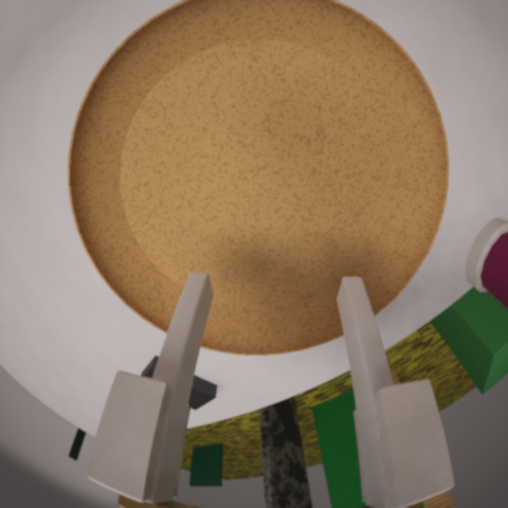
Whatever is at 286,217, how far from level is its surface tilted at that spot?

0°

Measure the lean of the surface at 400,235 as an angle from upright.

50°

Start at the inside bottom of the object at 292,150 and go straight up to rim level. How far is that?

2.8cm

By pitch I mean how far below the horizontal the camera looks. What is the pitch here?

64°

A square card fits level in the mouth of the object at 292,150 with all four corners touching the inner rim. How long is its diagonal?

25.3cm

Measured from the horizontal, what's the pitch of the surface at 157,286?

39°

